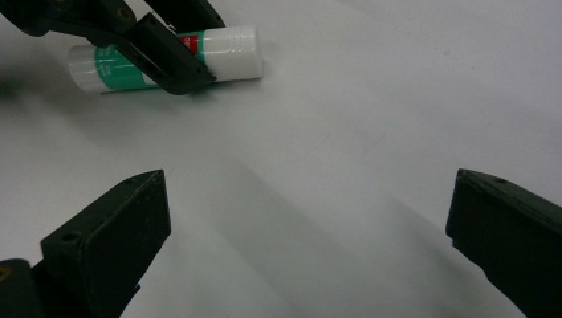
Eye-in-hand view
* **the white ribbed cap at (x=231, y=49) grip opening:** 27 millimeters
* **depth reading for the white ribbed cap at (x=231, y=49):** 138 millimeters
